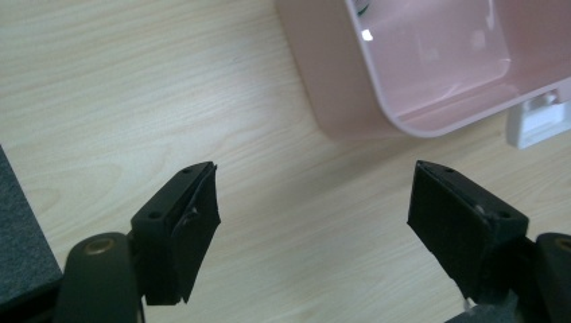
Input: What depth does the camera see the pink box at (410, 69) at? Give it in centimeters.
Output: 26.9
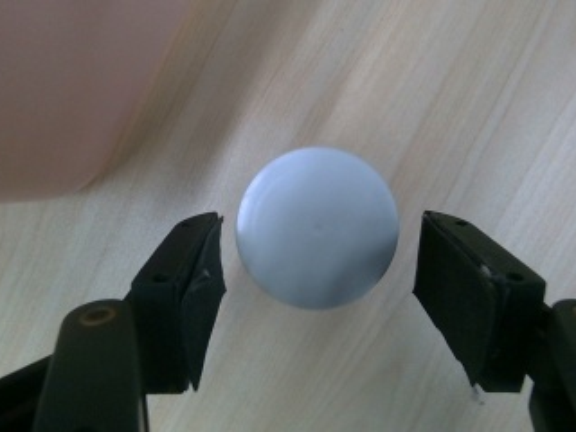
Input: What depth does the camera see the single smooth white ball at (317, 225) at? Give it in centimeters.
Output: 9.5
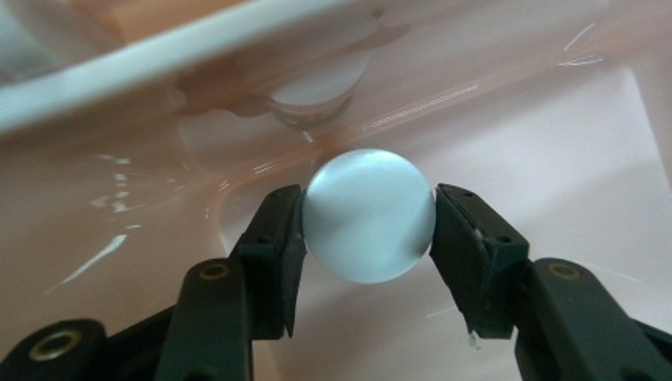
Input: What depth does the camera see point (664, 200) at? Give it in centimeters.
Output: 16.2
